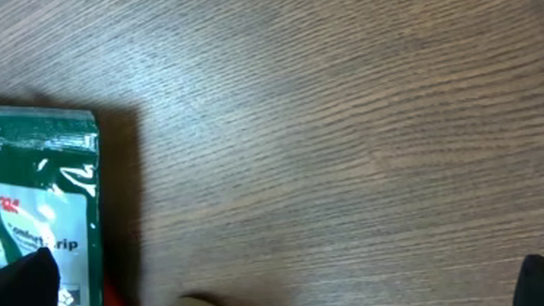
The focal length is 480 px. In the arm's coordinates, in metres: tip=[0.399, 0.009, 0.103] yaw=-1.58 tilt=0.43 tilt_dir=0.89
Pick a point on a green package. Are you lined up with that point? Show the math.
Green package: pixel (13, 154)
Where the gripper would land: (379, 144)
Offset right in the image ≈ -0.186 m
Offset up in the image ≈ -0.017 m
Image right, in the arm's axes = (cos(yaw), sin(yaw)) = (cos(-1.58), sin(-1.58)) = (-0.009, -1.000)
Image up, in the arm's axes = (-sin(yaw), cos(yaw)) = (1.000, -0.009)
Move = offset right × image right + offset up × image up = -0.186 × (-0.009, -1.000) + (-0.017) × (1.000, -0.009) = (-0.015, 0.186) m
Goal = tip + move = (0.399, 0.009) + (-0.015, 0.186) = (0.384, 0.195) m
Distance to move = √((-0.015)² + 0.186²) = 0.187 m
Lined up (within 0.02 m)? 0.187 ≥ 0.02, so no
